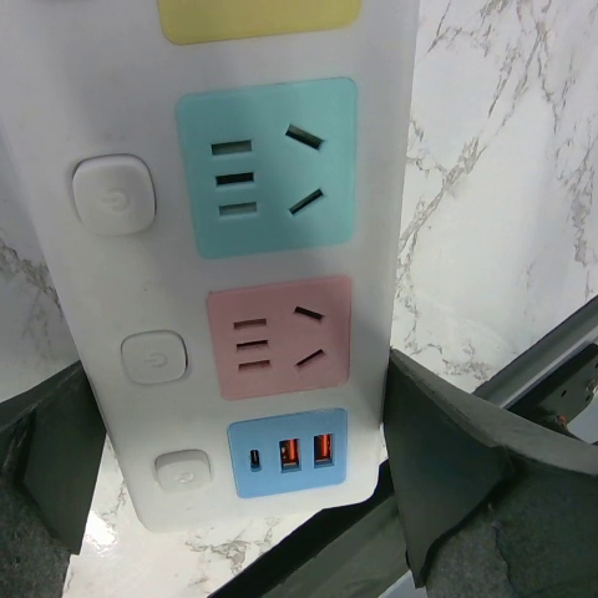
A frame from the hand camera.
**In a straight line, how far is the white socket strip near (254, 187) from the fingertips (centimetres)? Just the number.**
6.7

